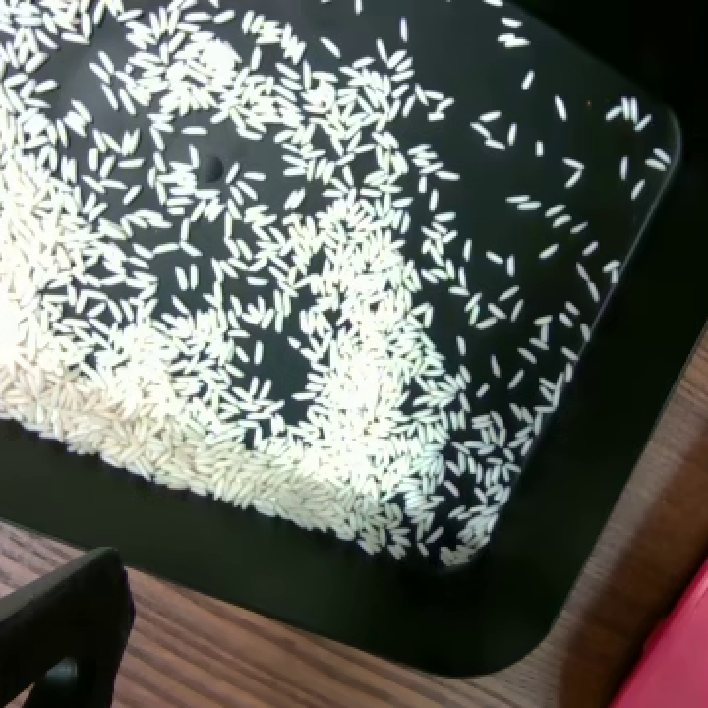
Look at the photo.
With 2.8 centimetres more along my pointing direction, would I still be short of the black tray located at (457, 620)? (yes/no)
yes
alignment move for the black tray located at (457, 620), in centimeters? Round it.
0 centimetres to the right, 8 centimetres down
